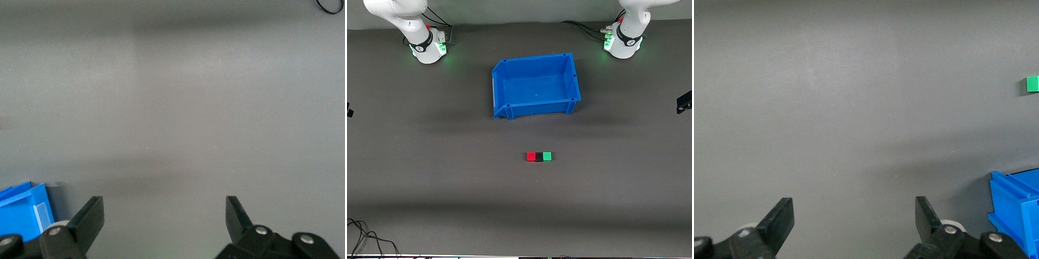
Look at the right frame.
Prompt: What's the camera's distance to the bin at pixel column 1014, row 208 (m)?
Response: ~0.436 meters

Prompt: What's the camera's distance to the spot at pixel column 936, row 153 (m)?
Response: ~0.536 meters

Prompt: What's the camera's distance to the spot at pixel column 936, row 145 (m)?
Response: ~0.534 meters

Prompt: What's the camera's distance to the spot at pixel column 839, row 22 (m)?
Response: ~0.487 meters

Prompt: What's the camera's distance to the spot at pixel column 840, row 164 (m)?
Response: ~0.542 meters

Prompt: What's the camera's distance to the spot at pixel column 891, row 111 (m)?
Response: ~0.525 meters

